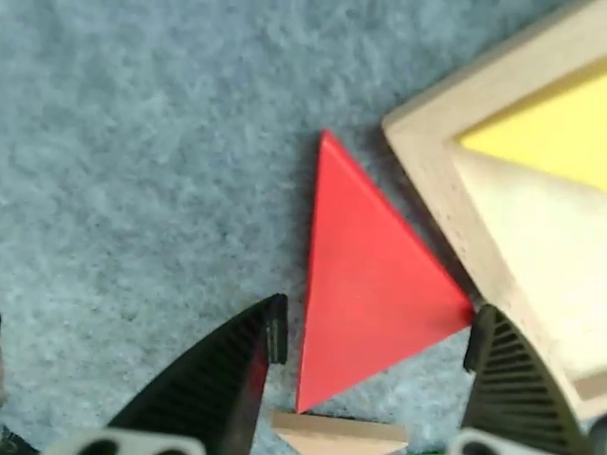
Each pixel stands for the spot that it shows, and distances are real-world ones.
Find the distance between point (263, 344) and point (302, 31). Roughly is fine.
3 inches
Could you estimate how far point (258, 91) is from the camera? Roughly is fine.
4 inches
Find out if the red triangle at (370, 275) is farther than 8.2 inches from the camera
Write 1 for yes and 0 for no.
0
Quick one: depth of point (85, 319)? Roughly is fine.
5 inches
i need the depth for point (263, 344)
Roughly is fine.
4 inches
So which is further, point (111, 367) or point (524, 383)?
Point (111, 367)
